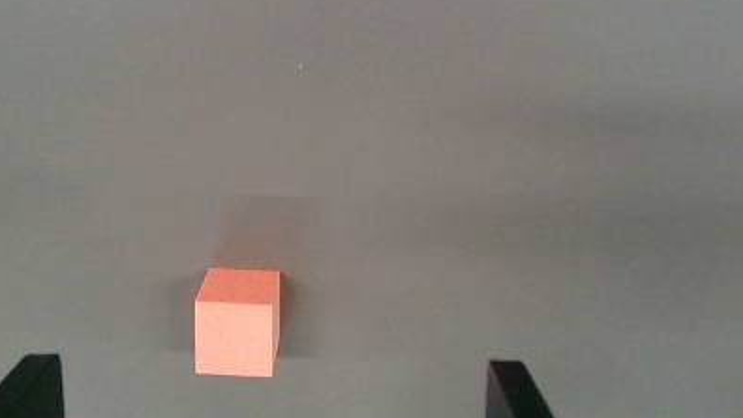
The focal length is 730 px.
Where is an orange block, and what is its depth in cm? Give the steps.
Pixel: (239, 298)
Endpoints: (235, 375), (238, 269)
Apparent span = √((238 - 235)² + (375 - 269)²) = 106 px
Actual span ≈ 8.4 cm
Depth = focal length × actual span / apparent span = 730 × 8.4 / 106 = 57.8 cm
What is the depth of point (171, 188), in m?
0.59
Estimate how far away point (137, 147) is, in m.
0.58
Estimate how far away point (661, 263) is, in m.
0.60
